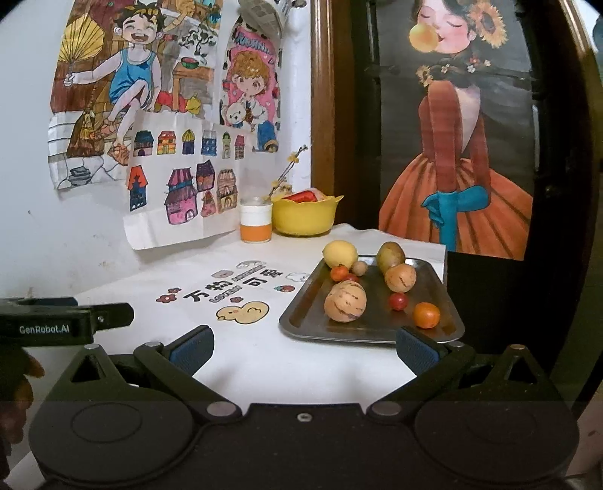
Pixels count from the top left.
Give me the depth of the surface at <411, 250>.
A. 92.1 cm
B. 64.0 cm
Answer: B
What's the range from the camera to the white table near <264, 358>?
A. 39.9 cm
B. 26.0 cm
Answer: B
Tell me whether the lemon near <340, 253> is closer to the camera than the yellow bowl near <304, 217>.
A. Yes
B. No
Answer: A
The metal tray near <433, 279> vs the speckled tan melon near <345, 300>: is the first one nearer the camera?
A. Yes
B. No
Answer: B
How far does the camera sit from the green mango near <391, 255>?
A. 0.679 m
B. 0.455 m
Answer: B
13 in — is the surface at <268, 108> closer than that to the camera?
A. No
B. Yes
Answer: A
